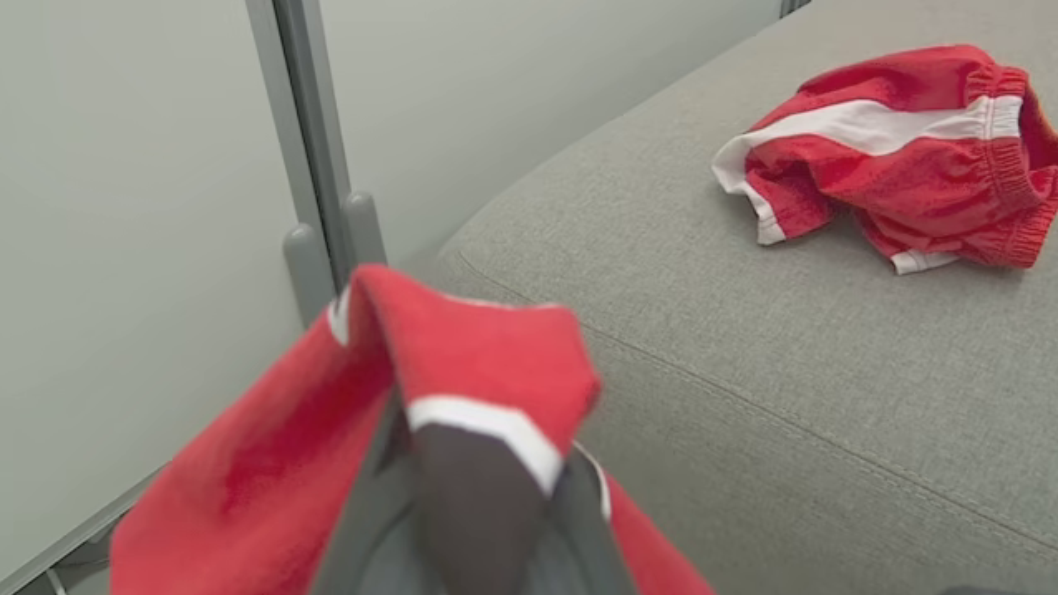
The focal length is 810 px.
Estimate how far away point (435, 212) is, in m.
0.97
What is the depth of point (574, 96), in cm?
109.1
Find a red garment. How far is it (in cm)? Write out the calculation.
Location: (914, 138)
Opposite edges: (887, 55), (896, 267)
Size in the image = √((896 − 887)² + (267 − 55)²) = 212 px
Physical size ≈ 12.3 cm
Distance = focal length × physical size / size in the image = 810 × 12.3 / 212 = 47.0 cm
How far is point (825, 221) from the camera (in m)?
0.49
